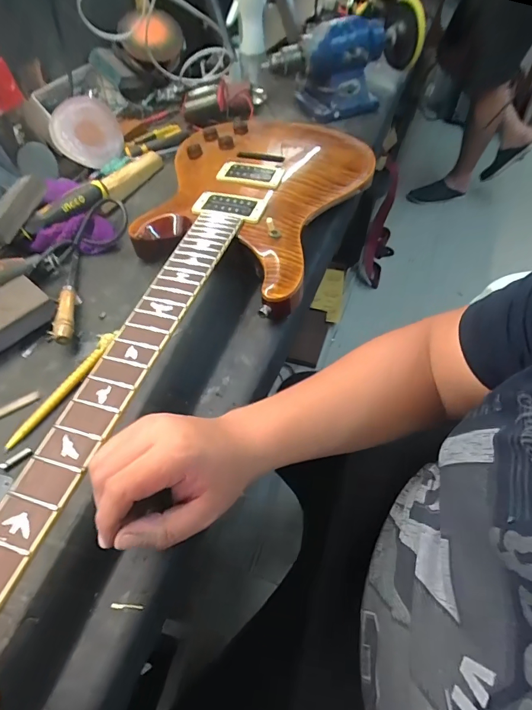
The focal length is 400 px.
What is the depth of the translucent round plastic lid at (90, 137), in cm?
66.9
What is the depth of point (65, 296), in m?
0.492
